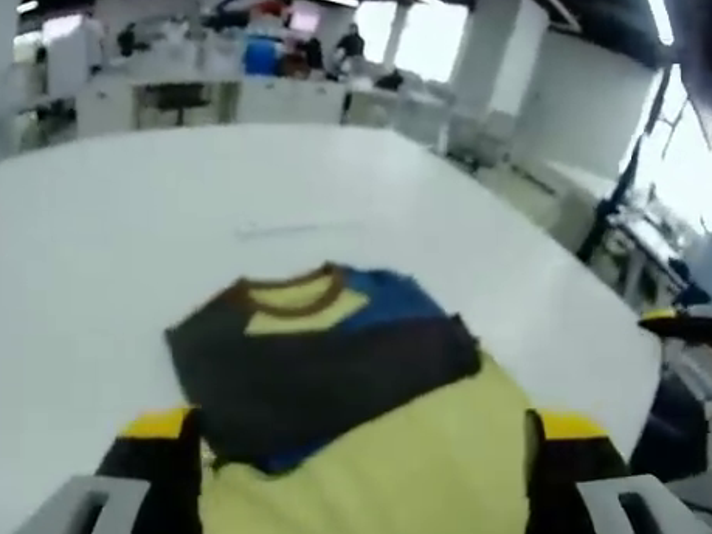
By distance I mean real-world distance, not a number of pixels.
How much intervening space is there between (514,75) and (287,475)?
4760 millimetres

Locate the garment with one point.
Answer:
(315, 362)

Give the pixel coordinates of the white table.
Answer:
(6, 314)

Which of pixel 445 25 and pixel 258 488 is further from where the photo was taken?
pixel 445 25

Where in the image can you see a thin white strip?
(284, 230)

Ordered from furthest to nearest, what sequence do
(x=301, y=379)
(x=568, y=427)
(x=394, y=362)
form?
1. (x=394, y=362)
2. (x=301, y=379)
3. (x=568, y=427)

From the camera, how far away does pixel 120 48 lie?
11.559 ft

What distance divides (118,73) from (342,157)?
7.589 ft

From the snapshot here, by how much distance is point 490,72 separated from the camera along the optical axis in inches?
136.09

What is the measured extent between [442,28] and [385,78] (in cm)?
272.5

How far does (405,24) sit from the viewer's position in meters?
4.65

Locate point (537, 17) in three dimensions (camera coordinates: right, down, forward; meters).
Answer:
(2.420, -3.380, 2.974)

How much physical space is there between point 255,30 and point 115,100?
444.8 cm

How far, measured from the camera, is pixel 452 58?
4.20 metres

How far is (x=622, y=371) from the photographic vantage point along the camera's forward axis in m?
0.41

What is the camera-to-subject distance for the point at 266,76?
6.495ft

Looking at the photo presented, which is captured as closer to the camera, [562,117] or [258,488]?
[258,488]

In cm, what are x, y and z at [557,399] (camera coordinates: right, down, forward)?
(26.1, 17.0, 34.4)

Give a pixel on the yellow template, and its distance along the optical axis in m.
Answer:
[377,533], 0.196 m

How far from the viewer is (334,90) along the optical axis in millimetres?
2252

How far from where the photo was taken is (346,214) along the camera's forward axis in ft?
1.92
